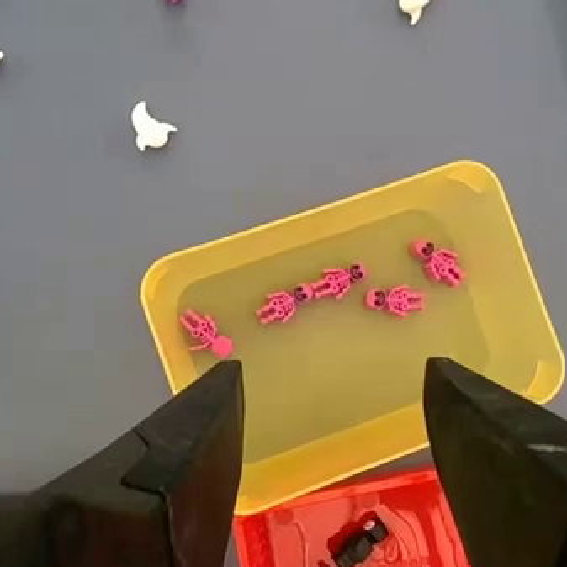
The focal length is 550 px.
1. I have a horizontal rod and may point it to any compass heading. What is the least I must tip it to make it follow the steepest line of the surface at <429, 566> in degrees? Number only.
0
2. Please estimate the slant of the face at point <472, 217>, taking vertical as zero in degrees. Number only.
2
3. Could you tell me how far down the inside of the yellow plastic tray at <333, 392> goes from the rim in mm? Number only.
61
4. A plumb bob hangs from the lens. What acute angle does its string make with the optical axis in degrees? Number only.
7
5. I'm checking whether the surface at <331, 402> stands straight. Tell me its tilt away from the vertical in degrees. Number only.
90
